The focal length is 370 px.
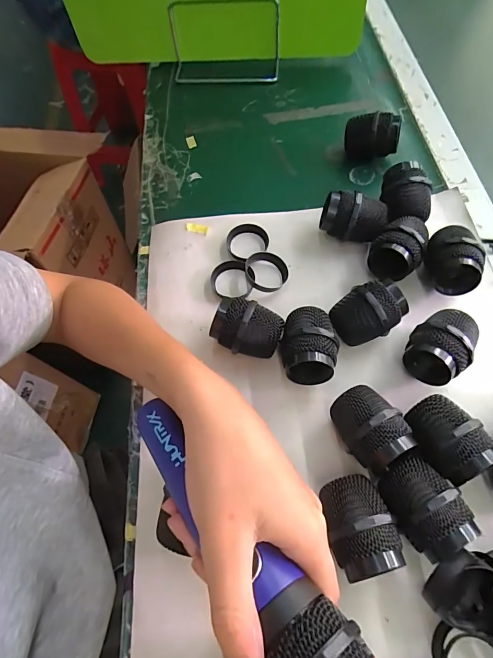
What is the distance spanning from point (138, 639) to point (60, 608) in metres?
0.131

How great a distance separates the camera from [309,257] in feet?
1.285

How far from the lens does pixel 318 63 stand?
55.1 cm

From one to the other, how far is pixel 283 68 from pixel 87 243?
539 mm

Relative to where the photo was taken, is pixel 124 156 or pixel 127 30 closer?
pixel 127 30

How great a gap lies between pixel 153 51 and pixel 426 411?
0.835 m

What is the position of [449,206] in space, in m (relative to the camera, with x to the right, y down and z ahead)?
(0.217, -0.130, 0.397)

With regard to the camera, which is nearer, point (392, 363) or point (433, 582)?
point (433, 582)

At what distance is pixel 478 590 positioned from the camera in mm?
249

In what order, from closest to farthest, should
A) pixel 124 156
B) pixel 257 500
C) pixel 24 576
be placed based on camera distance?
1. pixel 257 500
2. pixel 24 576
3. pixel 124 156

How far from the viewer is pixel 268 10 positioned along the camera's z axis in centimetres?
53.4

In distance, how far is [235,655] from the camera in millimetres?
159

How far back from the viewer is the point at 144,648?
0.832ft

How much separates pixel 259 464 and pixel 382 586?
0.520ft

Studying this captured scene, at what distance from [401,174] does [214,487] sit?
34.2cm

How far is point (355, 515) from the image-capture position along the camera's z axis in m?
0.242

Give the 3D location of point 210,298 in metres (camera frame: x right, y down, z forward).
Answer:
(-0.036, -0.030, 0.376)

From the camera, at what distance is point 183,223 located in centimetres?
41.6

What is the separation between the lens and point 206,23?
1.924 feet

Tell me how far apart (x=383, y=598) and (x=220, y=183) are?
0.448m

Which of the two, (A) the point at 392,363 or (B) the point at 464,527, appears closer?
(B) the point at 464,527

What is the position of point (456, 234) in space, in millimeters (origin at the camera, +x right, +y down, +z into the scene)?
(187, -84, 331)

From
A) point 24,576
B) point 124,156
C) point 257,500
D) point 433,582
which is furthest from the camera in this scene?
point 124,156
